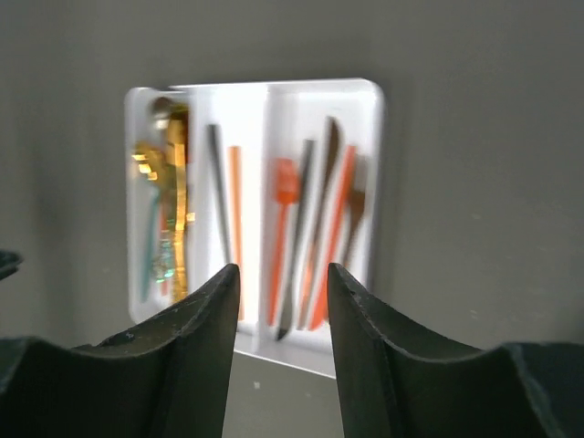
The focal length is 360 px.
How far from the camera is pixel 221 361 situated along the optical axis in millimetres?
105

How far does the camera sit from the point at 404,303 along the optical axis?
0.33 metres

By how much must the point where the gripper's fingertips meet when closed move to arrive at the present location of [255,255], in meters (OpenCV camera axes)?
(-0.035, 0.016, 0.233)

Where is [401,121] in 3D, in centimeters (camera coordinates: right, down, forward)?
(9.7, -8.8, 31.4)

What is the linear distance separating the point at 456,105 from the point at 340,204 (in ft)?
0.42

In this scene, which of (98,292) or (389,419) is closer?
(389,419)

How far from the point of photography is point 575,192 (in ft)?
0.90

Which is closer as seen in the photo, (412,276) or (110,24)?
(412,276)

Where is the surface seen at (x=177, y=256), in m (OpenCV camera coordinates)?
(-0.130, 0.040, 0.406)

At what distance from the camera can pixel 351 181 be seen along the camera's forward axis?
0.33 metres

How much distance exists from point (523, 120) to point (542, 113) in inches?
0.53

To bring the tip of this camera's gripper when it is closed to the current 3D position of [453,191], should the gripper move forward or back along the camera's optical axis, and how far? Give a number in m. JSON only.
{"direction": "forward", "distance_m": 0.156}

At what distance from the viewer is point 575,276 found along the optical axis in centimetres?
27.9

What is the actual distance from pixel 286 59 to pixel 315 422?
37.6 centimetres

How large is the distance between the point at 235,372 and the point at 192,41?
372 mm

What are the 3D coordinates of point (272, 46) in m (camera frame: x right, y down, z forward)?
(-0.019, -0.172, 0.348)

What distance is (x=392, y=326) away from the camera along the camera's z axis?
0.274ft

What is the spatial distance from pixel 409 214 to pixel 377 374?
0.27 m

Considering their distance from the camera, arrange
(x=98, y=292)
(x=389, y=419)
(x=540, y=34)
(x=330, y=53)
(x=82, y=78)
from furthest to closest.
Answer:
(x=98, y=292) → (x=82, y=78) → (x=330, y=53) → (x=540, y=34) → (x=389, y=419)

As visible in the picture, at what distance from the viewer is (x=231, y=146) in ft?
1.23

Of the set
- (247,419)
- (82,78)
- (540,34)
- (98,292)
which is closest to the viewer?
(540,34)

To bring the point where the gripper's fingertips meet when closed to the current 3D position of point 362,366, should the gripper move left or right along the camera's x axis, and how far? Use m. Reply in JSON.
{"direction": "right", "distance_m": 0.019}

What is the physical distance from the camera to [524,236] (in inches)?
11.39

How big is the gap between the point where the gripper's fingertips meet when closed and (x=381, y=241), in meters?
0.20

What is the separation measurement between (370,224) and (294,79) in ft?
0.52

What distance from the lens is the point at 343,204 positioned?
1.111ft

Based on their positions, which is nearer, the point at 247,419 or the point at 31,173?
the point at 247,419
